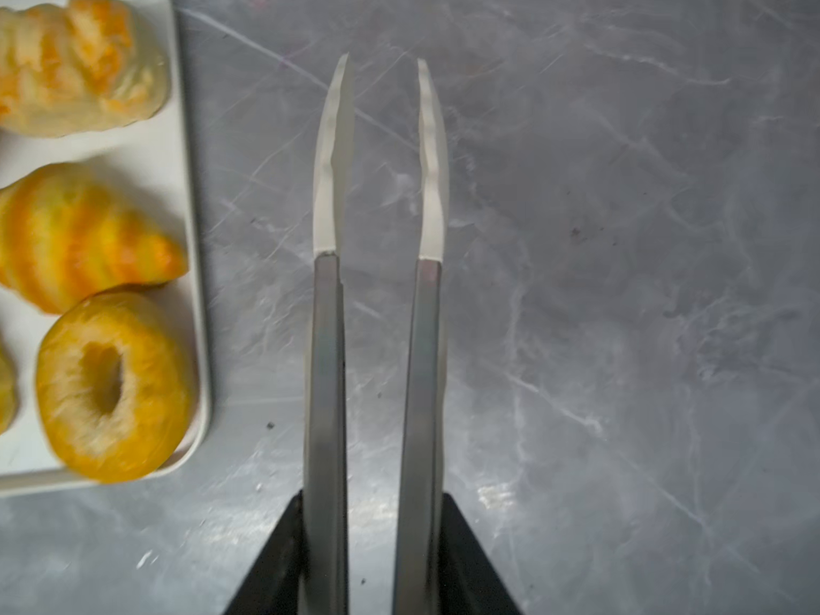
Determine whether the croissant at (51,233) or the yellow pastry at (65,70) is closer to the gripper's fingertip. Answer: croissant
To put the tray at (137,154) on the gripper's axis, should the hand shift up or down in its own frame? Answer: up
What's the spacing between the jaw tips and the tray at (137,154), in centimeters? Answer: 25.5
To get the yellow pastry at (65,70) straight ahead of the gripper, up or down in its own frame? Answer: up
